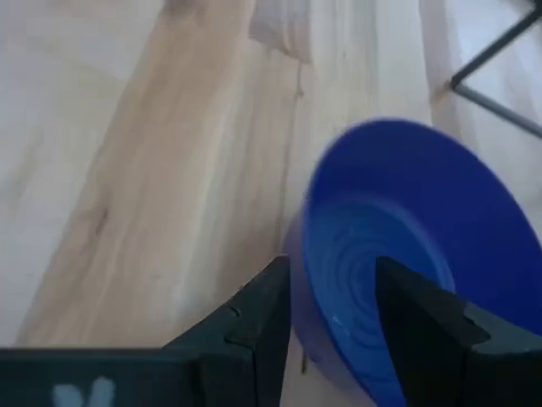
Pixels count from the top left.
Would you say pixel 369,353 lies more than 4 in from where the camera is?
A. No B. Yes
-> B.
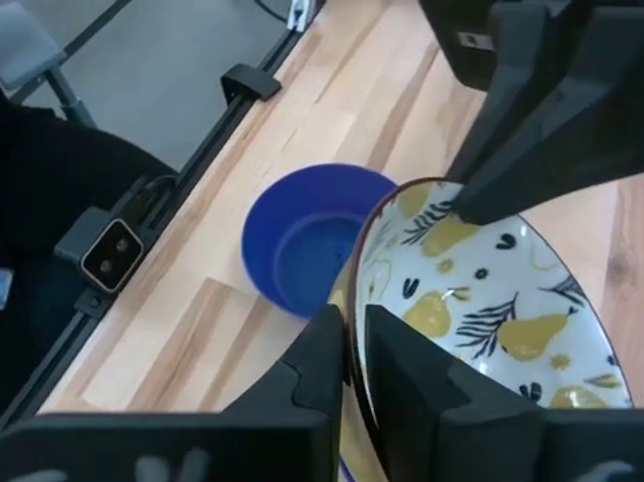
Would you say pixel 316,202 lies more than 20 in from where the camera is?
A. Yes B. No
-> B.
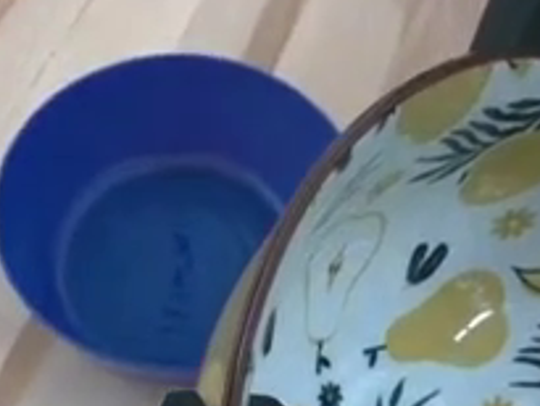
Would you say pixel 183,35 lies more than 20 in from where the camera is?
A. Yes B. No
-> B.
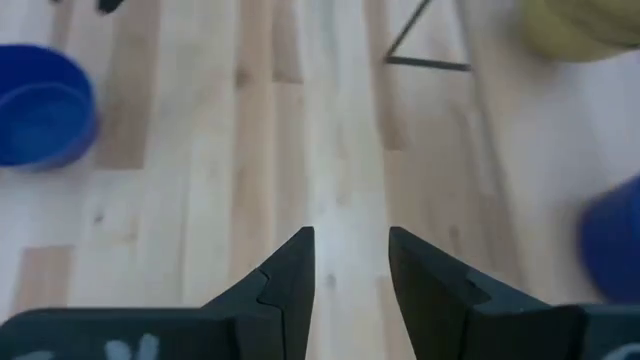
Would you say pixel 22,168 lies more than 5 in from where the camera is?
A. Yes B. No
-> A.
